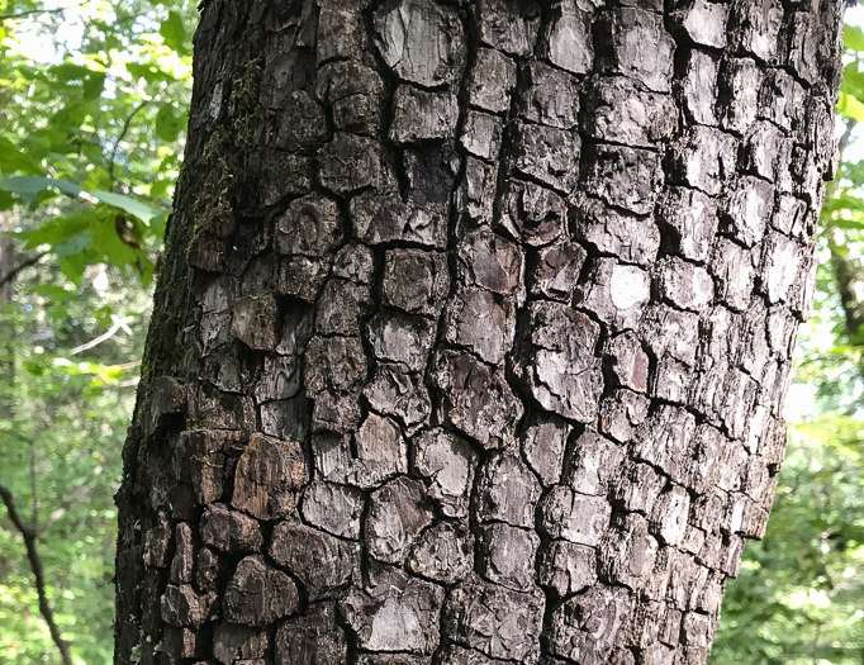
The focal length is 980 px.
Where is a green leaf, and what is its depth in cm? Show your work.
Position in the image: (129, 205)
Endpoints: (90, 191), (164, 214)
Size in the image = sqrt((164 - 90)**2 + (214 - 191)**2) = 77 px
True size ~ 5.0 cm
Depth = focal length * true size / size in the image = 980 * 5.0 / 77 = 63.6 cm
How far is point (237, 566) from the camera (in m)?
0.40
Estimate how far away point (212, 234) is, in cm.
43.1
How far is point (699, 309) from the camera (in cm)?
42.1
